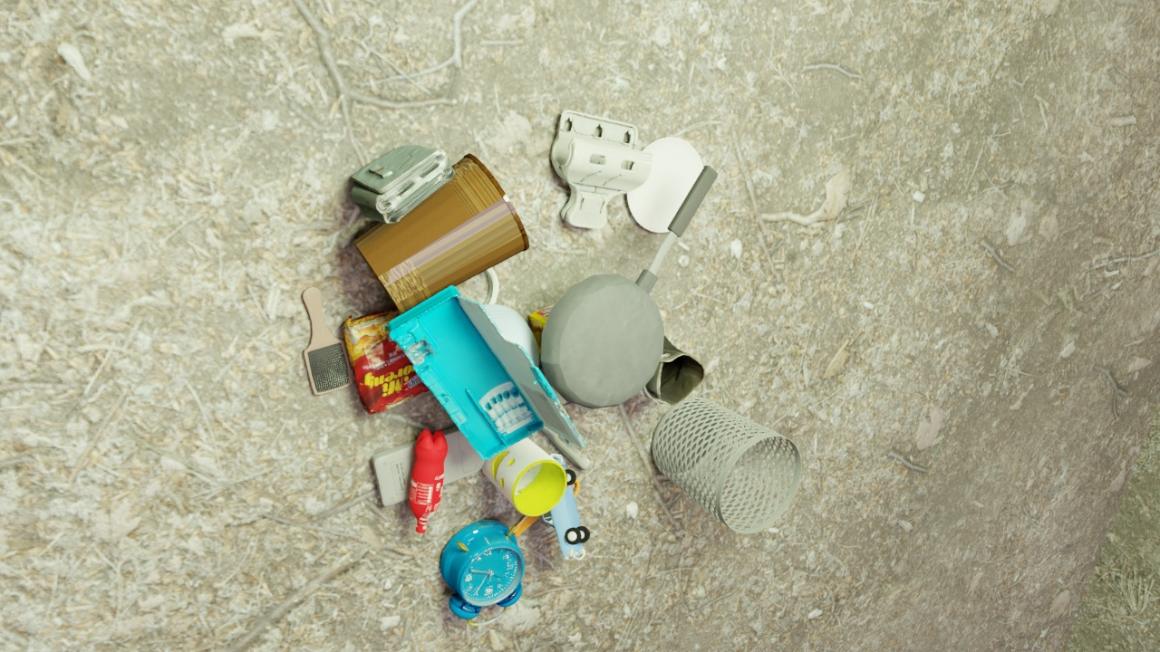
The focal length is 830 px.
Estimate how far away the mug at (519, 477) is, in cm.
114.4
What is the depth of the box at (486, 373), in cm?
98.5
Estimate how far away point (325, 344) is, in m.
0.984
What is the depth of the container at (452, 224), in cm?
97.3
